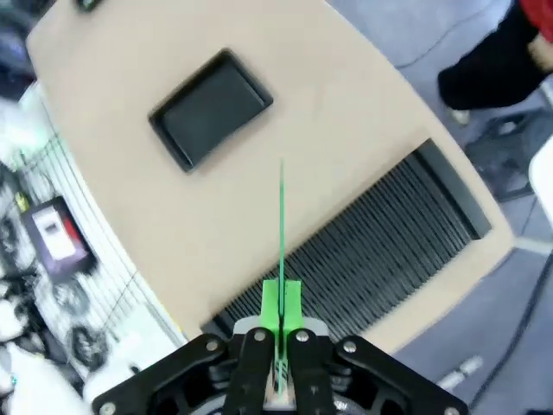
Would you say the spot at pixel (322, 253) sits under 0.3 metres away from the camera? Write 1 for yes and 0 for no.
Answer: 0
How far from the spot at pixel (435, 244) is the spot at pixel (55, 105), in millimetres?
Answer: 854
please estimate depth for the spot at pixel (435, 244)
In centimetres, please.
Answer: 44.7
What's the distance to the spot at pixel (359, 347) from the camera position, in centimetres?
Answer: 9.6
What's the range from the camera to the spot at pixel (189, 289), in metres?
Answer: 0.537
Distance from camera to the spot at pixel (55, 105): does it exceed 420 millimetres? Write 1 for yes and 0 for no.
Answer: 1
